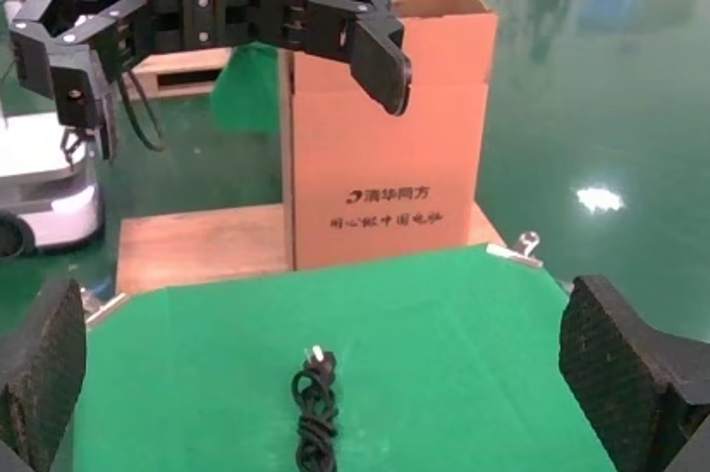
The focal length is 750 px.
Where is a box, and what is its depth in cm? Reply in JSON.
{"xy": [379, 169], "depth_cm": 159.4}
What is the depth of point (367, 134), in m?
1.545
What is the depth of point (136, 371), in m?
0.846
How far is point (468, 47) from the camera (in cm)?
143.5
